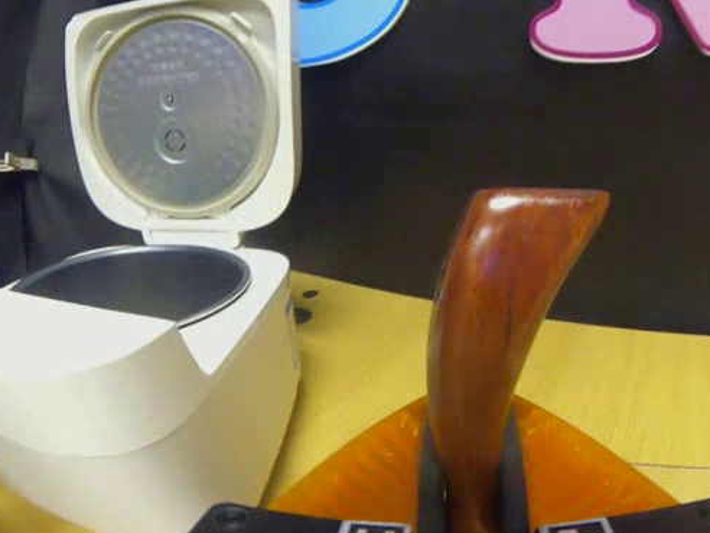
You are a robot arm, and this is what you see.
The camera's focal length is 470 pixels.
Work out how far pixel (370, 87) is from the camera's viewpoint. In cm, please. 47.4
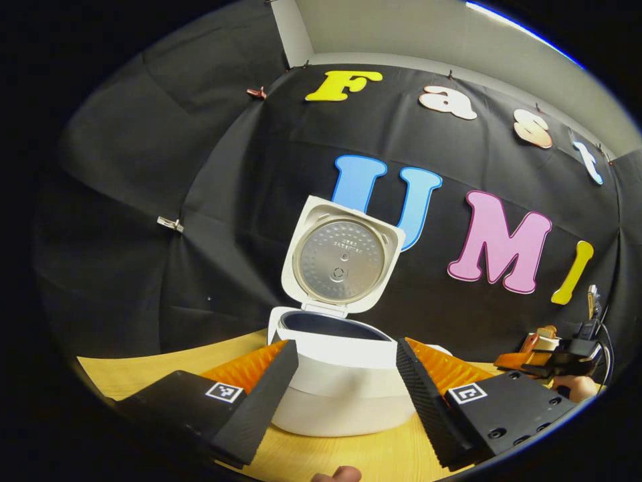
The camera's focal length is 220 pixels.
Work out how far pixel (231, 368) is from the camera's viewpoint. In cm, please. 9.4
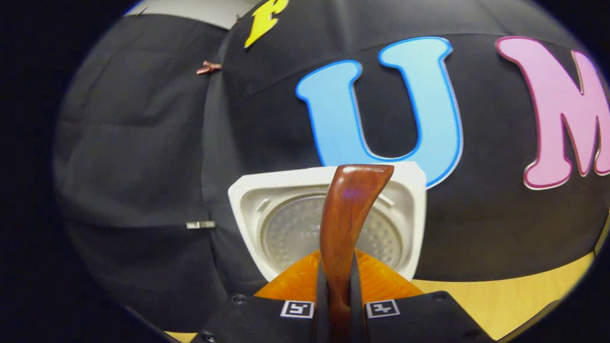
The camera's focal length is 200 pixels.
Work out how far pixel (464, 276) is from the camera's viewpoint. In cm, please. 27.7
